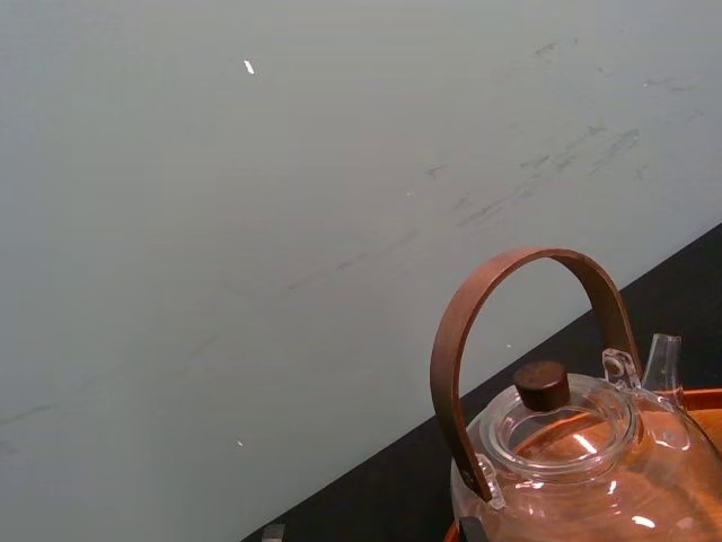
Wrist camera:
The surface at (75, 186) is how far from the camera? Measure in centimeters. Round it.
35 centimeters
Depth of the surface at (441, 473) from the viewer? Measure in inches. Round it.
15 inches
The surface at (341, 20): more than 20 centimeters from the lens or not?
yes
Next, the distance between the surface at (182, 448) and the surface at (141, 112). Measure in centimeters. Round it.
29 centimeters
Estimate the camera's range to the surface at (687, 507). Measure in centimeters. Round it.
18 centimeters
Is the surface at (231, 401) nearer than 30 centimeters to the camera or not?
no
